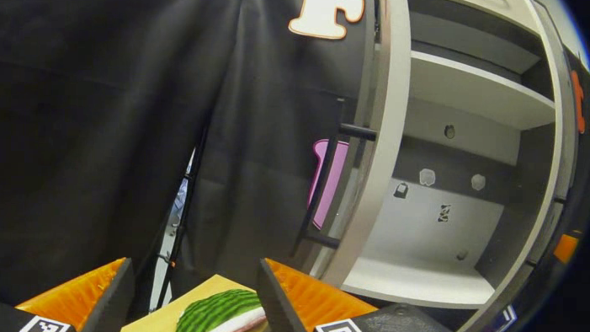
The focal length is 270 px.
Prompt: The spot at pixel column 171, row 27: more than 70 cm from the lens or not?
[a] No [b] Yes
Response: [a]

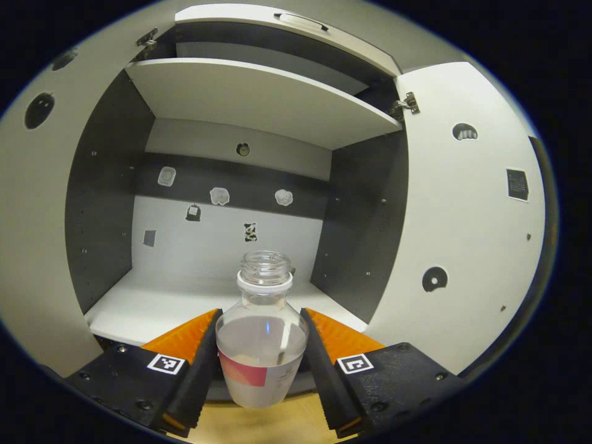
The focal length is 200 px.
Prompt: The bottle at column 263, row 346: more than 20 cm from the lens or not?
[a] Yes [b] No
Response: [b]

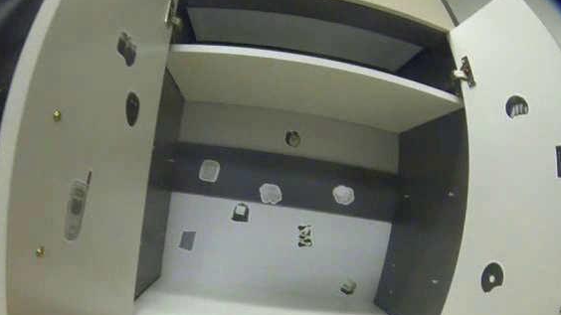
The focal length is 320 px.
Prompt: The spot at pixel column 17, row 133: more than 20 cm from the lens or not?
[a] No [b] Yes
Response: [a]

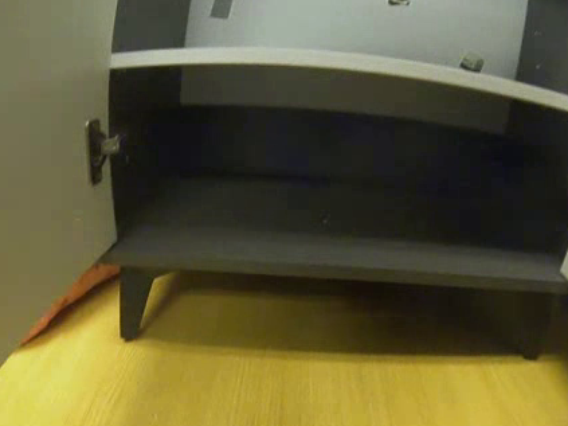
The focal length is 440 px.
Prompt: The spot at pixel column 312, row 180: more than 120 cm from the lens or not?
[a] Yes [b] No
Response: [b]

